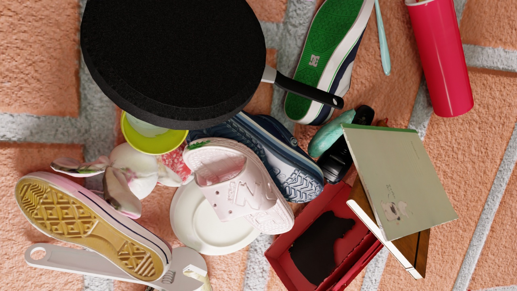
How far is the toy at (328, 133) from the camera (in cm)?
60.8
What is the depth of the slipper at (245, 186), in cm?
54.8
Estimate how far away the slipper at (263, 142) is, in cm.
57.9
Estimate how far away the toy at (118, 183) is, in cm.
51.4
